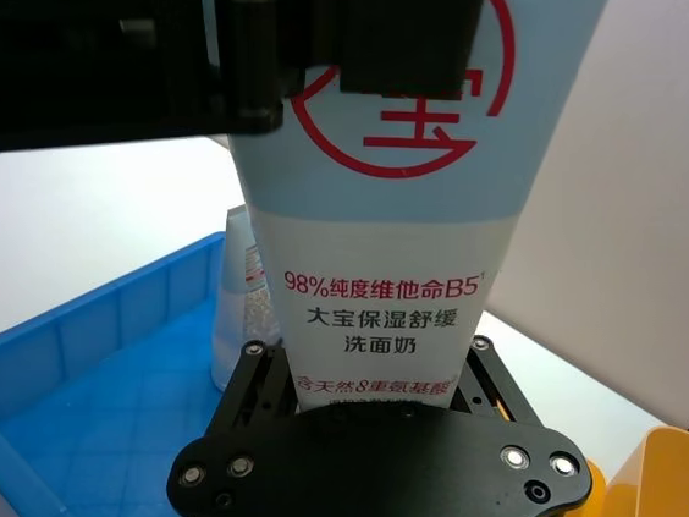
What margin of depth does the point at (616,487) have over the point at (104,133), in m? approximately 0.247 m
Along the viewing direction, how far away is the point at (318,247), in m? approximately 0.095 m
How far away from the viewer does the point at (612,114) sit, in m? approximately 0.409 m
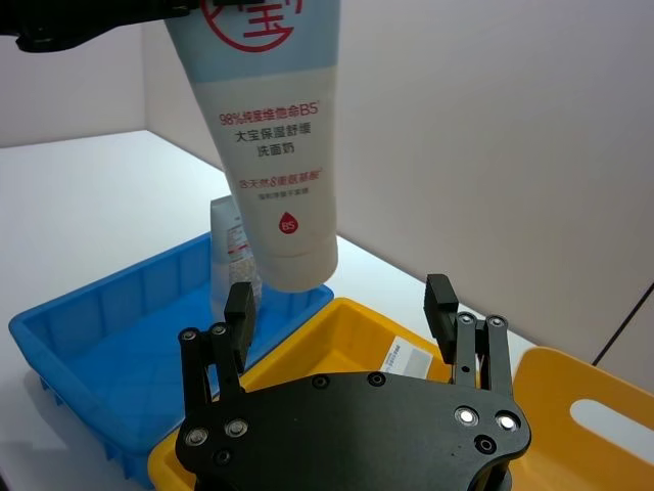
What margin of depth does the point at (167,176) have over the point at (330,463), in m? approximately 0.658 m
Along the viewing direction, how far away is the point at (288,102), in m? approximately 0.151 m
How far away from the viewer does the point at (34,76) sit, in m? approximately 0.714 m
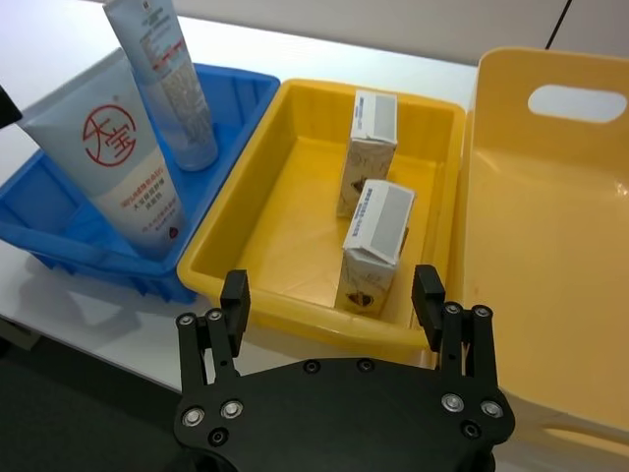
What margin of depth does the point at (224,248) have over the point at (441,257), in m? approximately 0.042 m
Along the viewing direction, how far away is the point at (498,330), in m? approximately 0.314 m
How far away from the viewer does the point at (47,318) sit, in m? approximately 0.325 m
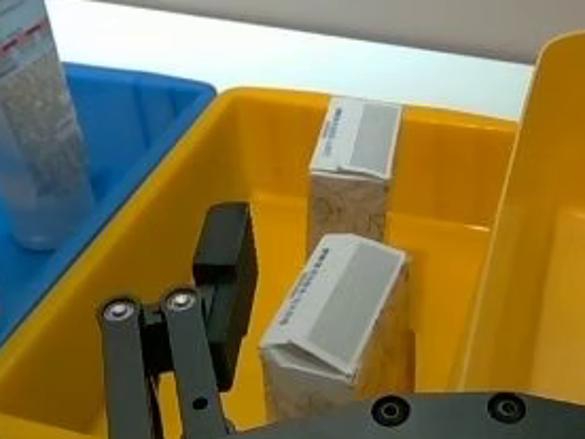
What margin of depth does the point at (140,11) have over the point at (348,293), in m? approximately 0.447 m
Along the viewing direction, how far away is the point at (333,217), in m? approximately 0.369 m
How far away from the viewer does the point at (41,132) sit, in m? approximately 0.445 m
